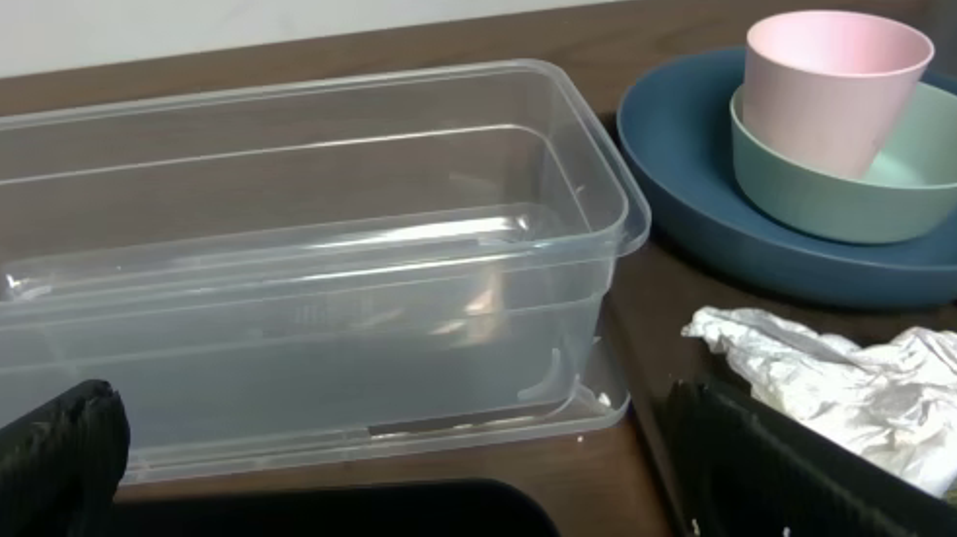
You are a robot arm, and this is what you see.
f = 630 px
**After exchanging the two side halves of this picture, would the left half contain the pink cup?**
yes

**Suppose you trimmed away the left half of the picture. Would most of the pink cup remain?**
yes

